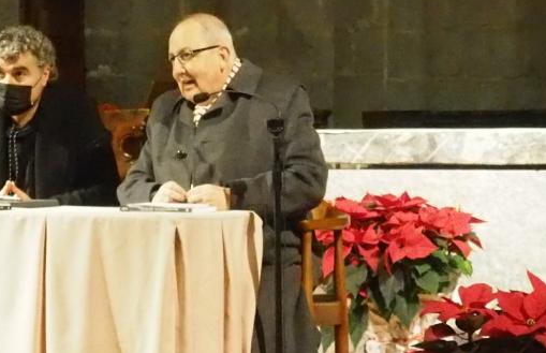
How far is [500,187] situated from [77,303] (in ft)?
11.4

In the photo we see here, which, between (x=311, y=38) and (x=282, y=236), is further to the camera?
(x=311, y=38)

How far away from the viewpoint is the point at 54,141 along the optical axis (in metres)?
11.6

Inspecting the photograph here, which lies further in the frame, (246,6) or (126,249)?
(246,6)

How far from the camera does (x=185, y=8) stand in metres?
21.9

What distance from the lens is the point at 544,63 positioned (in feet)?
78.6

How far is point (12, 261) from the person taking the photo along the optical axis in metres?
9.89

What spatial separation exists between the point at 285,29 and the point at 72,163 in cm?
1044

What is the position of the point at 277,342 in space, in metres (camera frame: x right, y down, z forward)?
(0.01, 0.45, 10.20)

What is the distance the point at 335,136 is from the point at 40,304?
3.84 meters

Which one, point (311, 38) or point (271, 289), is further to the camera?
point (311, 38)

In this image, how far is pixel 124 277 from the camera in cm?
975

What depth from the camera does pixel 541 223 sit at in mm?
12733

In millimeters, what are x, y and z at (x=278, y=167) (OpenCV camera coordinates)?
(14, -23, 9919)

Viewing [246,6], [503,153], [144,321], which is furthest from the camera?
[246,6]

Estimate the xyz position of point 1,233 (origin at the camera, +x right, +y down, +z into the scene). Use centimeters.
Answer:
(-72, 15, 993)

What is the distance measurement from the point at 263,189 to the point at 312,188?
0.63 ft

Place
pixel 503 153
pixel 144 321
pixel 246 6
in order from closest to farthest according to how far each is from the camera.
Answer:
pixel 144 321 < pixel 503 153 < pixel 246 6

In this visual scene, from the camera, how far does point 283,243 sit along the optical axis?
10686 millimetres

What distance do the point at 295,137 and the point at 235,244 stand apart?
0.76 metres

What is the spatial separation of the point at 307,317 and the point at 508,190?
236cm

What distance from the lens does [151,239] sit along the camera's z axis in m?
9.70

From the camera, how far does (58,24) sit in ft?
70.8
